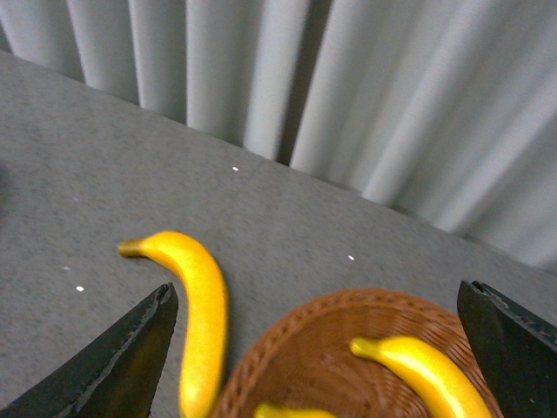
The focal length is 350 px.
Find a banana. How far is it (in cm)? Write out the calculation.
Position in the image: (438, 380)
Opposite edges: (413, 389), (441, 353)
Size in pixels = √((441 − 413)² + (389 − 353)²) = 46 px
Real size ≈ 3.8 cm
Distance from the camera = focal length × real size / size in pixels = 350 × 3.8 / 46 = 28.9 cm
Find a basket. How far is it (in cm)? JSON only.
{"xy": [300, 366], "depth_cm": 29.4}
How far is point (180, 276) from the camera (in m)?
0.323
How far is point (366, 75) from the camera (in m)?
0.415
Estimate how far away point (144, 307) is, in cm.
8.6
